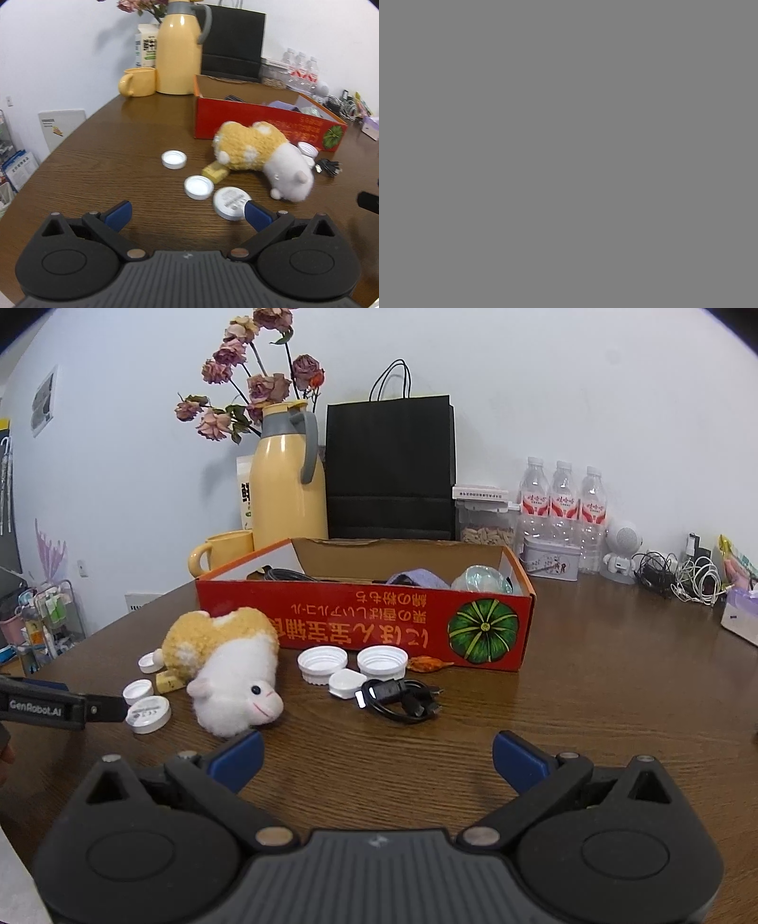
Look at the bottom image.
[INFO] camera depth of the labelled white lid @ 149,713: 9.0 in
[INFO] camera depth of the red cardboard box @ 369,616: 11.8 in
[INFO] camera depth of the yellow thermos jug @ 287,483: 20.7 in
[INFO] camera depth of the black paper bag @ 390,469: 23.8 in
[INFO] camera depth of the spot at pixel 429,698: 9.4 in
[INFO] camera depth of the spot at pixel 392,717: 9.3 in
